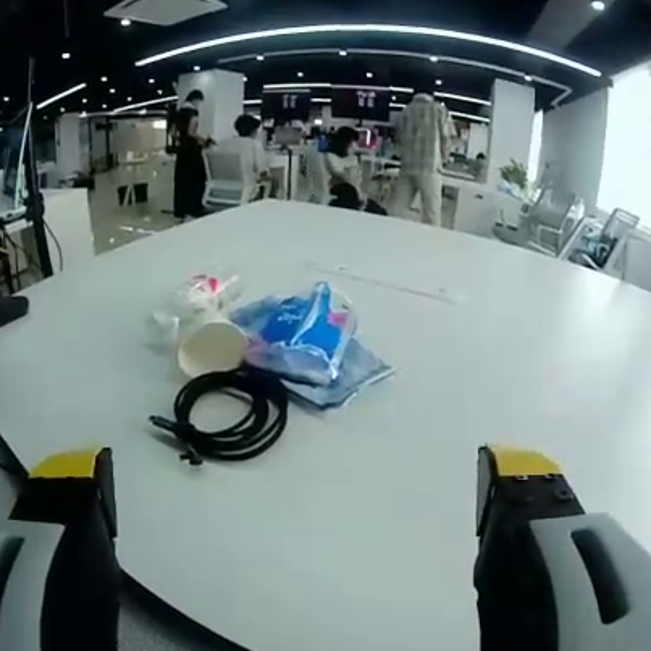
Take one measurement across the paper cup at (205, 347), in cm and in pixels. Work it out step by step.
Real span ≈ 7.9 cm
Endpoints: (177, 353), (248, 339)
Apparent span = √((248 − 177)² + (353 − 339)²) = 72 px
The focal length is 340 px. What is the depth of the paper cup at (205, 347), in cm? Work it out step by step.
Distance = focal length × real span ÷ apparent span = 340 × 7.9 ÷ 72 = 37.3 cm
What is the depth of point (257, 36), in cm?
366.4
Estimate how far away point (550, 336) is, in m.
0.46
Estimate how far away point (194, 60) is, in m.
4.74
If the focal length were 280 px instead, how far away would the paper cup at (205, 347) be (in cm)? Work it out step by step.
Distance = focal length × real span ÷ apparent span = 280 × 7.9 ÷ 72 = 30.7 cm
